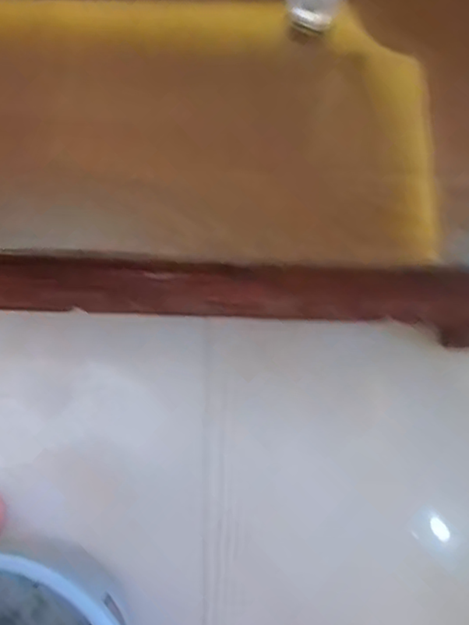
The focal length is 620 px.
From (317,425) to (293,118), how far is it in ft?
2.053

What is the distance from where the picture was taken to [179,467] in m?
1.063

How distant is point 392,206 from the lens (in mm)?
576

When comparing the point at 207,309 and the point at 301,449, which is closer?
the point at 207,309

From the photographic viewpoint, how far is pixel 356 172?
0.580m

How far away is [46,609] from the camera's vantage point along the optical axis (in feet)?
2.720

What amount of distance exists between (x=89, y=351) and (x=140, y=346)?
97mm

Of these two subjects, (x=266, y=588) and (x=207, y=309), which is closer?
(x=207, y=309)

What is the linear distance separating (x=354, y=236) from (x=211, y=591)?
2.179 feet

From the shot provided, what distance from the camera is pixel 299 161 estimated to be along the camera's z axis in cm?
57.8

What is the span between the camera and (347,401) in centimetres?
109.3

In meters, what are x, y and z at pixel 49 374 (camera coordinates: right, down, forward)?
(-0.332, 0.108, 1.100)

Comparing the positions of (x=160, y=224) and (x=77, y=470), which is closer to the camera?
(x=160, y=224)

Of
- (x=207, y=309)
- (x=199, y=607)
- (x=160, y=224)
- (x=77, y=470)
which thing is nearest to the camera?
(x=160, y=224)

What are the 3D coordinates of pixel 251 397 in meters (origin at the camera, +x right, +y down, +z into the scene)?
(0.024, 0.133, 1.042)

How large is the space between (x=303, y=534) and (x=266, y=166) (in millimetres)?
689

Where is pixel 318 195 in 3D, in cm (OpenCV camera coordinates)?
(7.6, -11.0, 57.6)

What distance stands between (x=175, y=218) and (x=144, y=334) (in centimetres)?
53.9

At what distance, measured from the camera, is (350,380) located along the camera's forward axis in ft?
3.568

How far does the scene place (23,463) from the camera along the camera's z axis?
1.081 m

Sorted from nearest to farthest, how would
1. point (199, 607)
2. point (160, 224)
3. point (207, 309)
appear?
point (160, 224), point (207, 309), point (199, 607)

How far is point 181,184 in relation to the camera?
563mm

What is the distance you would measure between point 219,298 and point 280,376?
33.9cm
